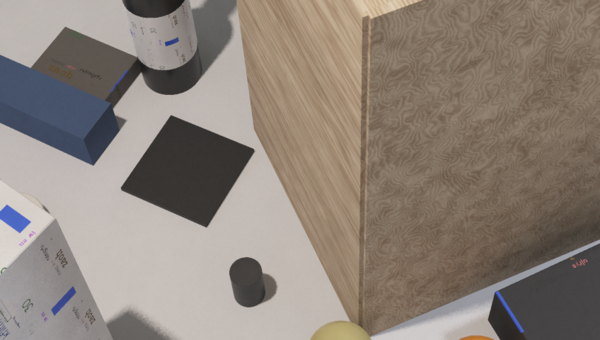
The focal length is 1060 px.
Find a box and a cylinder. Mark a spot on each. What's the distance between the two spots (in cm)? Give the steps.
Box: at (89, 65), depth: about 103.9 cm
Cylinder: at (247, 282), depth: about 88.4 cm
Offset in the image plane: about 25.4 cm
Depth offset = 103.9 - 88.4 = 15.5 cm
Distance = sqrt(offset in the image plane^2 + depth offset^2) = sqrt(25.4^2 + 15.5^2) = 29.8 cm
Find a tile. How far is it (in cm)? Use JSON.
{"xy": [187, 171], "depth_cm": 98.9}
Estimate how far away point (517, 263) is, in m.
0.902
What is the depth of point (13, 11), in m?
1.111
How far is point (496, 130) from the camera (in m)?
0.700
